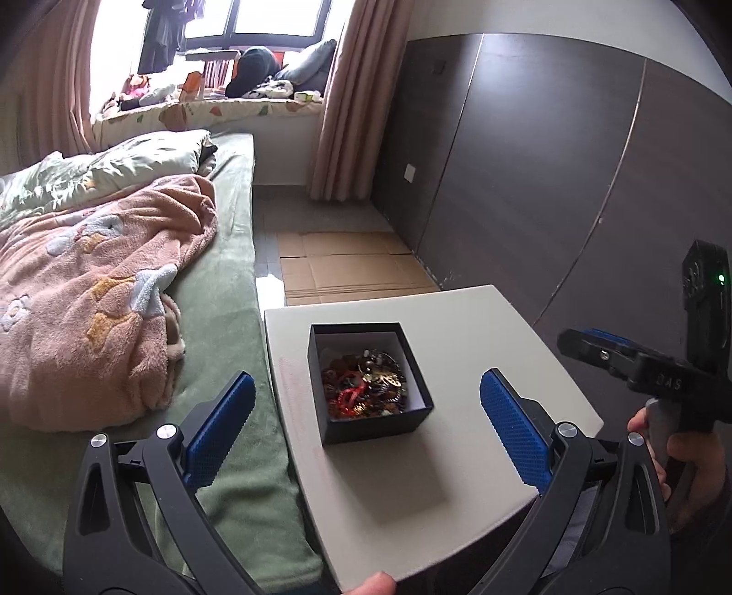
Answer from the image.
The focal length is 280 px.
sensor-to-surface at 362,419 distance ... 23cm
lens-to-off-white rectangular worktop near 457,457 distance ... 26cm
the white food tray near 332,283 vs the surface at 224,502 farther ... can't see any white food tray
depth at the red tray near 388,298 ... no red tray visible
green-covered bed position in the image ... 219,283
